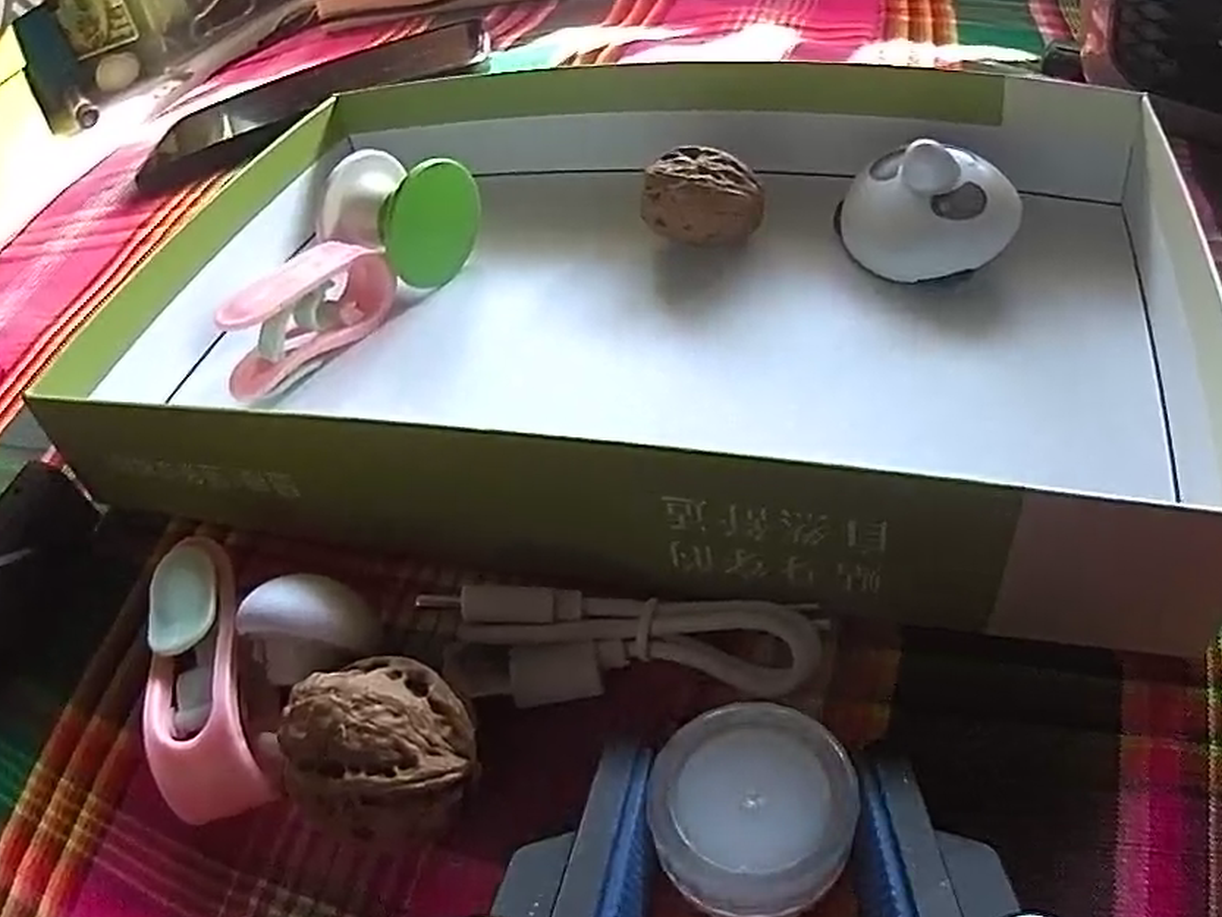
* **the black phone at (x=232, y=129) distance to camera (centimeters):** 30
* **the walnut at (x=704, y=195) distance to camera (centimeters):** 20
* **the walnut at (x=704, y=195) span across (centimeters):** 3
